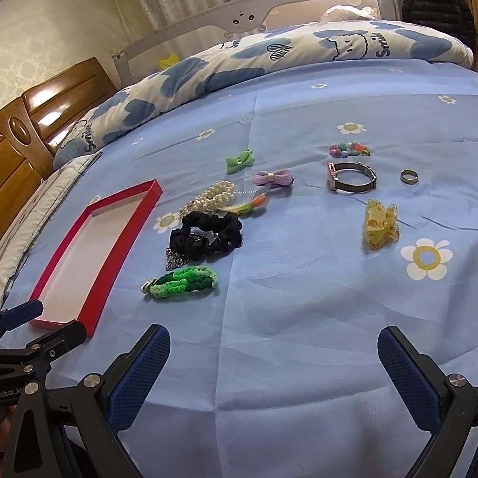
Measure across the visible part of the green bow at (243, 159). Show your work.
Physical size ≈ 4.5 cm
Endpoints: (226, 167), (253, 155)
Apparent size = √((253 - 226)² + (167 - 155)²) = 30 px
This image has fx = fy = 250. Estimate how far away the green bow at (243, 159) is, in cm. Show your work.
Depth = focal length · physical size / apparent size = 250 · 4.5 / 30 = 37.5 cm
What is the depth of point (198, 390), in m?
0.164
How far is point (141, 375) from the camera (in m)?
0.080
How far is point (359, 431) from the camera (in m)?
0.123
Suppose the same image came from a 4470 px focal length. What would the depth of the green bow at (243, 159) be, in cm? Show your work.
Depth = focal length · physical size / apparent size = 4470 · 4.5 / 30 = 670.5 cm
